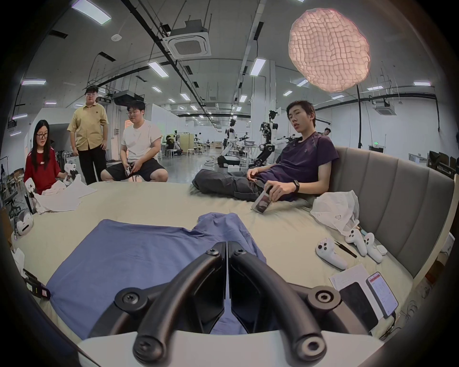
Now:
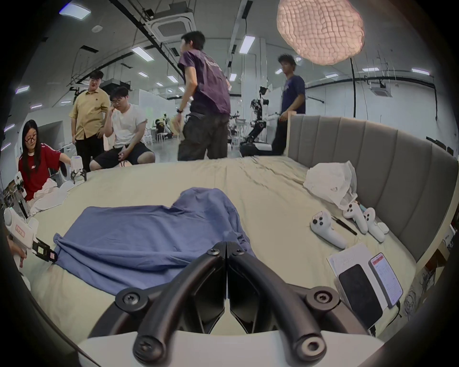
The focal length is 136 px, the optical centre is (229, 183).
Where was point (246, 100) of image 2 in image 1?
[255, 122]
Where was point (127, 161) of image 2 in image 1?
[139, 176]
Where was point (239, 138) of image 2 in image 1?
[248, 160]
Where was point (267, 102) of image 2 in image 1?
[276, 126]
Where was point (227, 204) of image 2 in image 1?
[242, 229]
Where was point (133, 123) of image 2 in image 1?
[148, 139]
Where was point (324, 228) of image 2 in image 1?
[328, 252]
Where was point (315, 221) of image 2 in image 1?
[320, 246]
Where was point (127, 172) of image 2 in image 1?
[141, 188]
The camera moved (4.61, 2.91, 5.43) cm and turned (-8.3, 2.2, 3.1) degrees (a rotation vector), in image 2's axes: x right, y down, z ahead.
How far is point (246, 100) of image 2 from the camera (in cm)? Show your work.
Same point in image 1: (255, 122)
Lens distortion: too large to triangulate
Estimated depth ≈ 510.7 cm
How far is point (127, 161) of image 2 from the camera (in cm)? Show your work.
Same point in image 1: (139, 176)
Lens distortion: too large to triangulate
Estimated depth ≈ 122.2 cm
